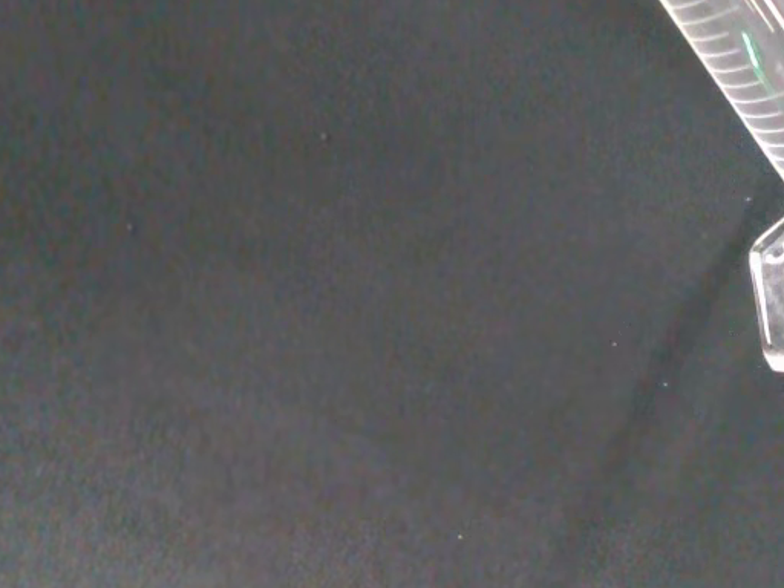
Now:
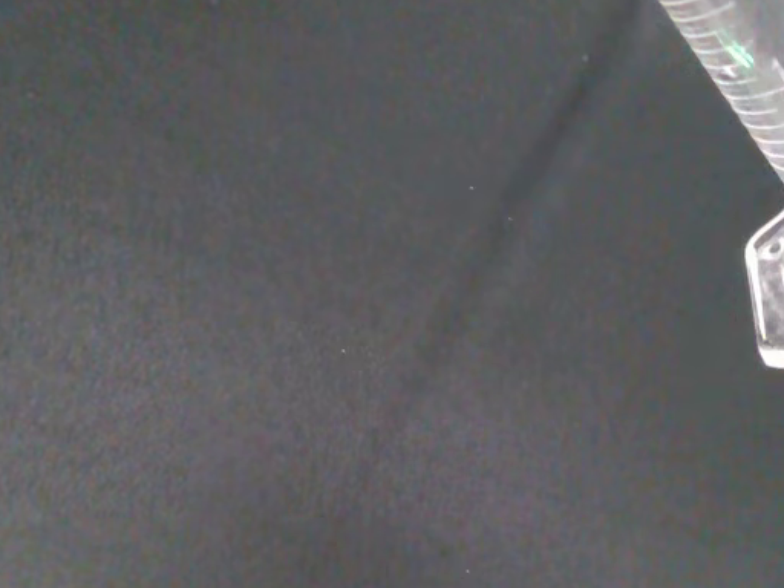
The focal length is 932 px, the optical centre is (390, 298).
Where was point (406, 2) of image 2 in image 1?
[531, 141]
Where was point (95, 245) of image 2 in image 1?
[182, 392]
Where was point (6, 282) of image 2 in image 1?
[84, 429]
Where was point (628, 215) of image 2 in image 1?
out of view
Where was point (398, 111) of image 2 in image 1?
[524, 255]
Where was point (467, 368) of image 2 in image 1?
[621, 576]
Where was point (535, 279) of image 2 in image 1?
[704, 464]
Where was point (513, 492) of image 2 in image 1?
out of view
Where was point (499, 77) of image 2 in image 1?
[643, 221]
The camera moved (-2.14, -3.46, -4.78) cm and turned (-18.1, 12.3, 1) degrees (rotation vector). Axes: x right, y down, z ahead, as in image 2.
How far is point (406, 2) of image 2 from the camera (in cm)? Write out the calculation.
In image 1: (531, 141)
Lens distortion: small
Without the rotation = (531, 141) rotated by (18.1, -12.3, -1) degrees = (327, -189)
Disparity in y = -189 - 2 = -191 px
Pixels from centre = -189 - 298 = -487 px
Depth = (focal length * move down - pixels from centre * move ahead) / disparity = (932 * (-3.46) - (-487) * (-4.78)) / (-191) = (-3224.72 - 2327.86) / (-191) = -5552.58 / (-191) = 29.1 cm
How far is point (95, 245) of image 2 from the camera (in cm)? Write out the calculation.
In image 1: (182, 392)
Lens distortion: small
Without the rotation = (182, 392) rotated by (18.1, -12.3, -1) degrees = (-51, 95)
Disparity in y = 95 - 245 = -150 px
Pixels from centre = 95 - 298 = -203 px
Depth = (focal length * move down - pixels from centre * move ahead) / disparity = (932 * (-3.46) - (-203) * (-4.78)) / (-150) = (-3224.72 - 970.34) / (-150) = -4195.06 / (-150) = 28.0 cm
